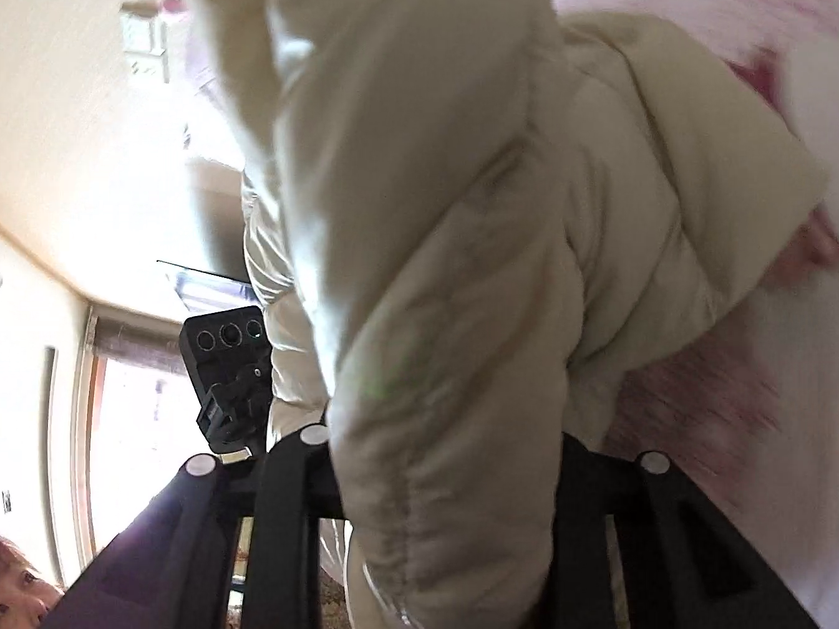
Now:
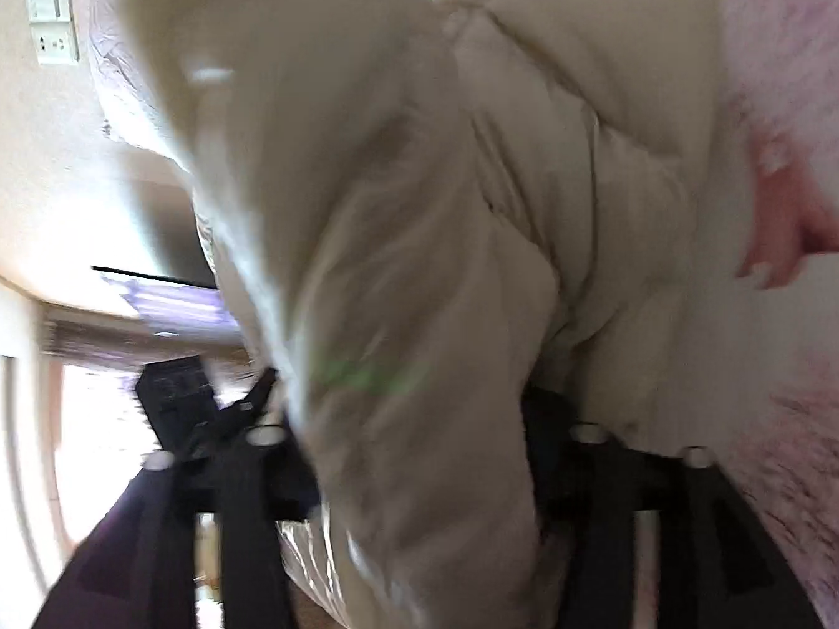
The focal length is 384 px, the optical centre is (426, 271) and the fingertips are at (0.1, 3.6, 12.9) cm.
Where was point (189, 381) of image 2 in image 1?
[236, 332]
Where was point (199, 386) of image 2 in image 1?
[249, 336]
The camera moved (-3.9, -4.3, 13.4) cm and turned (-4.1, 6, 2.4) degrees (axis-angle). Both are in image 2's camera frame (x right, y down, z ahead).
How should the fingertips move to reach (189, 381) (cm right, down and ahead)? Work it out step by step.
Same point in image 1: (236, 332)
Lens distortion: too large to triangulate
Estimated depth ≈ 26.5 cm
Right of the camera ≈ -19.7 cm
Down from the camera ≈ 9.1 cm
Offset = (right, down, depth) - fingertips = (-19.7, 9.1, 26.5) - (0.1, 3.6, 12.9) = (-19.8, 5.5, 13.6) cm
Between the fingers? no
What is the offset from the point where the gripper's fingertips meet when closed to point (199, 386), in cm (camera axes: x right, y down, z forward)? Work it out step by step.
Same point in image 1: (249, 336)
Lens distortion: too large to triangulate
Estimated depth ≈ 27.1 cm
Right of the camera ≈ -19.1 cm
Down from the camera ≈ 9.7 cm
Offset = (right, down, depth) - fingertips = (-19.1, 9.7, 27.1) - (0.1, 3.6, 12.9) = (-19.2, 6.1, 14.2) cm
Between the fingers? no
